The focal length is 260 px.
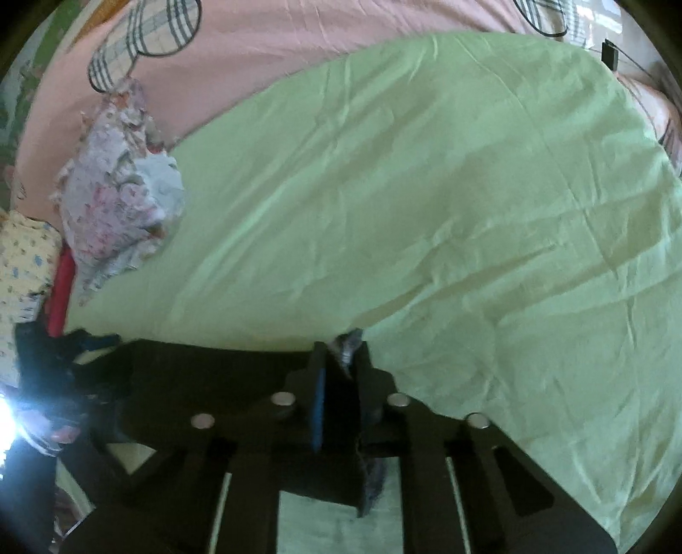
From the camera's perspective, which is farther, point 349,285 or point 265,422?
point 349,285

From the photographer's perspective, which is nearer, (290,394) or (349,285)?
(290,394)

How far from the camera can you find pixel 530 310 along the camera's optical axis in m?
0.103

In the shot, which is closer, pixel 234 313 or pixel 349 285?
pixel 349 285

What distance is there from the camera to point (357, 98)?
0.705 ft

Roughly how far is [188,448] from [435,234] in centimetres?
15.1

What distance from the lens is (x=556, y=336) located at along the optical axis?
9.2 cm

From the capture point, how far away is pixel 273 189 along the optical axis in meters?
0.216

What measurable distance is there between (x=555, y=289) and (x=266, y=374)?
16.5 cm

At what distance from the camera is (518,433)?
0.083m

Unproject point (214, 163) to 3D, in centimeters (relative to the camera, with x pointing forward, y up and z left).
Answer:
(27.7, 14.6, 15.4)

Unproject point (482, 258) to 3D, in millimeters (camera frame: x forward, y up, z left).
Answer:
(124, 12, -76)

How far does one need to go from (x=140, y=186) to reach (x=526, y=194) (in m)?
0.429

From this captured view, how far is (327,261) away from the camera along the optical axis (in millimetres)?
164

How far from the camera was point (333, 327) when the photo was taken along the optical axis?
0.472 feet

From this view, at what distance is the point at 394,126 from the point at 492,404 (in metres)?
0.206

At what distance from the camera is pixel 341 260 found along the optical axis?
160 mm
